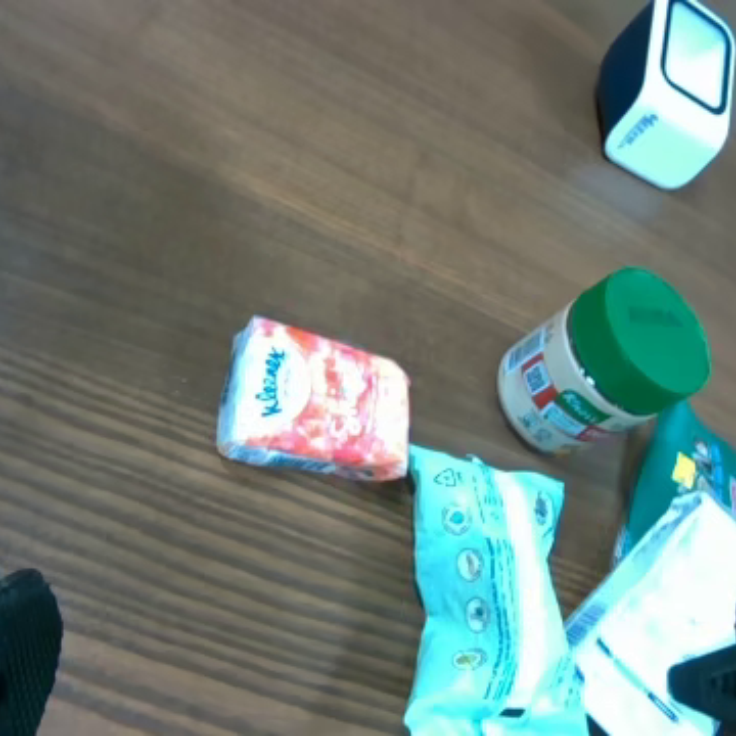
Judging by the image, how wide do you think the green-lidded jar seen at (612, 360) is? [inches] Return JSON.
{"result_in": 2.4}

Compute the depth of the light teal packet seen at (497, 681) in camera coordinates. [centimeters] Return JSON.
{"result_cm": 23.7}

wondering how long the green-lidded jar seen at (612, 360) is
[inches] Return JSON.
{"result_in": 3.9}

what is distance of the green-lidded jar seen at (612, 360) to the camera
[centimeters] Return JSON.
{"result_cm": 28.4}

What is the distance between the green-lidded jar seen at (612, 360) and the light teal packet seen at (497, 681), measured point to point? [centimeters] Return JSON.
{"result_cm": 13.7}

